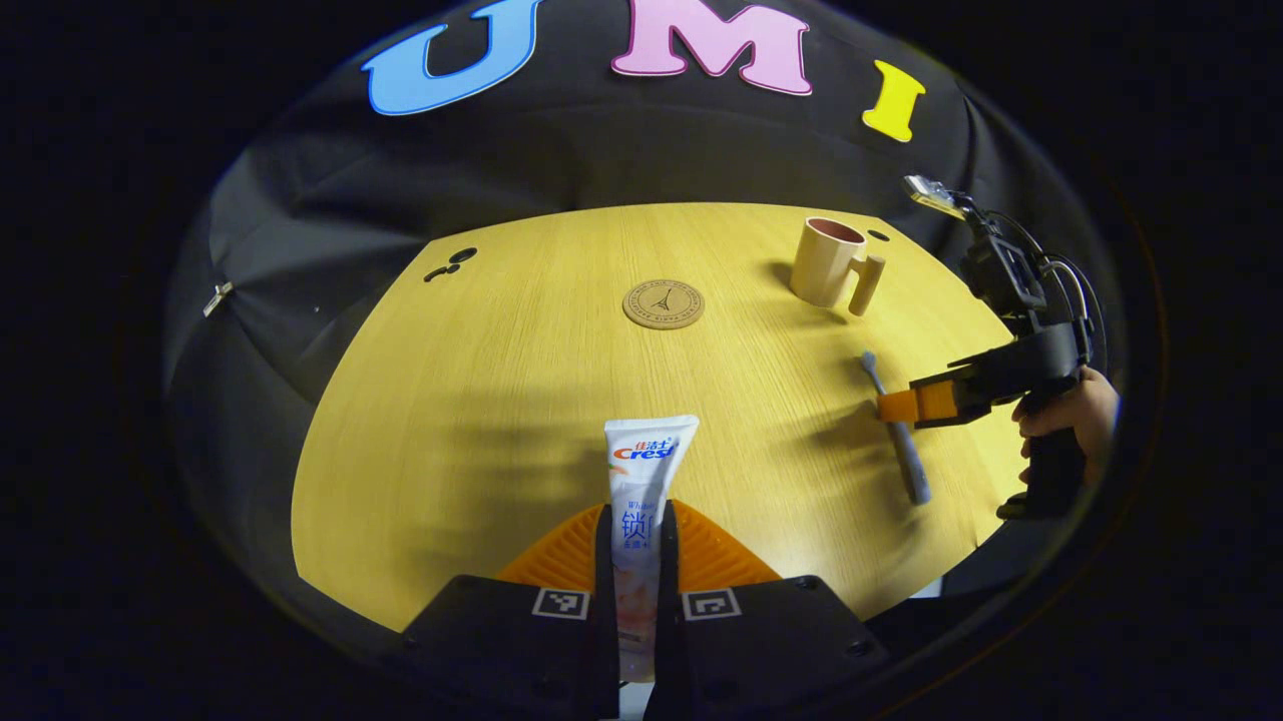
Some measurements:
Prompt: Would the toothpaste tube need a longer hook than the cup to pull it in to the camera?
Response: no

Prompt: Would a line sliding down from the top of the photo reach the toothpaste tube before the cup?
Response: no

